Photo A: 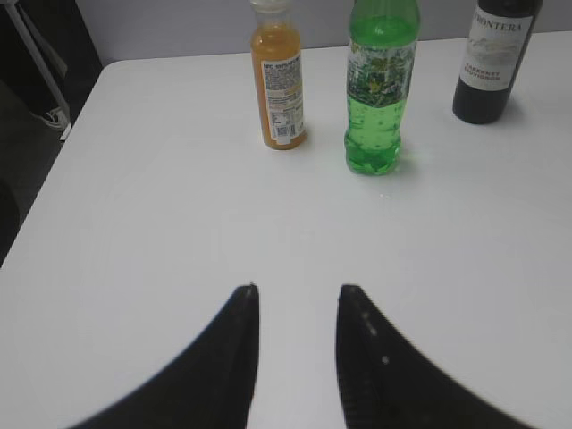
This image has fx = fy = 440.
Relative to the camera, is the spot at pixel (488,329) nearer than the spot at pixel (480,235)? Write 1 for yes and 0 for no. 1
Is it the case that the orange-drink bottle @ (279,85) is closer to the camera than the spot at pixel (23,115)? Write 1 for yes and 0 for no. 1
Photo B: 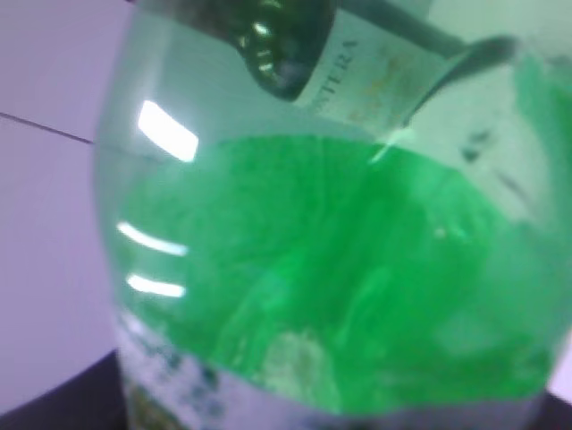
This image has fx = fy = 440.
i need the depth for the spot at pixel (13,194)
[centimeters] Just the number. 37.2
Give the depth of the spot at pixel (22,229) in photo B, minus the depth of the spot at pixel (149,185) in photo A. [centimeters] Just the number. -10.2
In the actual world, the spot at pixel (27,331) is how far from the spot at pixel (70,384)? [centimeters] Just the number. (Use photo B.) 41.1
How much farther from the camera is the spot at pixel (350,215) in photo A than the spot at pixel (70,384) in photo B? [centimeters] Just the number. 36.7
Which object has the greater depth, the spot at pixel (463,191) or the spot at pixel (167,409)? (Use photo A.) spot at pixel (463,191)
